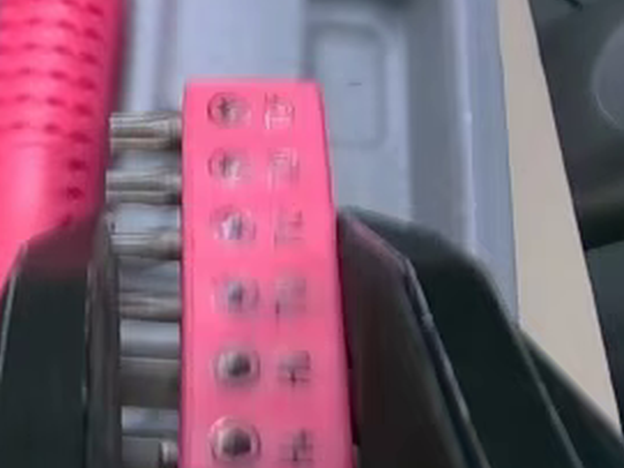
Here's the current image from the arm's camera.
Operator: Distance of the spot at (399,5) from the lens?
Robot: roughly 172 mm
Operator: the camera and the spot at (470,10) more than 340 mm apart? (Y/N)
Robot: N
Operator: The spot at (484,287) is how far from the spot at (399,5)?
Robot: roughly 107 mm
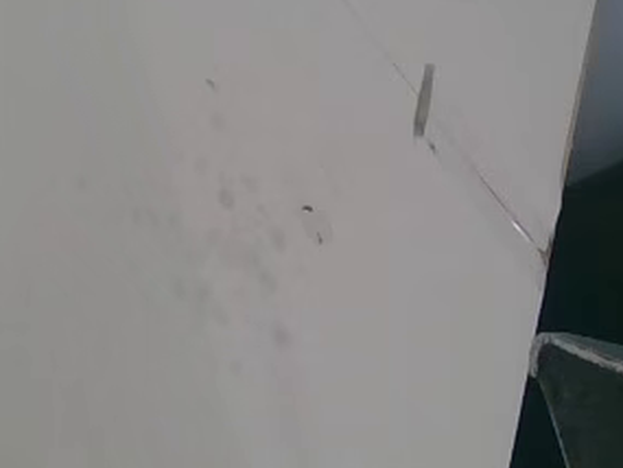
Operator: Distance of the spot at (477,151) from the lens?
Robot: roughly 442 mm
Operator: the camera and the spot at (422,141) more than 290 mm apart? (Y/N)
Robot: Y
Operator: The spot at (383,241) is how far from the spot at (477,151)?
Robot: roughly 114 mm
